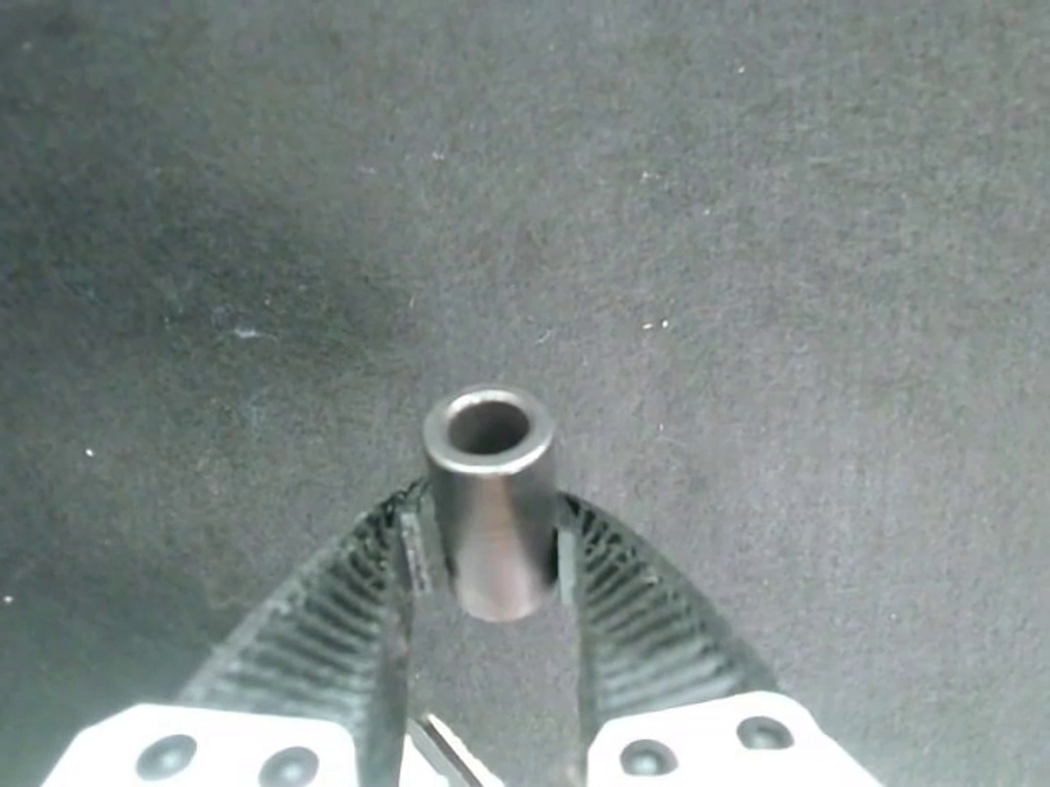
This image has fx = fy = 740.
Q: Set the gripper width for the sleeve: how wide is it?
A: about 1.8 cm
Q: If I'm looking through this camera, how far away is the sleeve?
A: about 10.4 cm
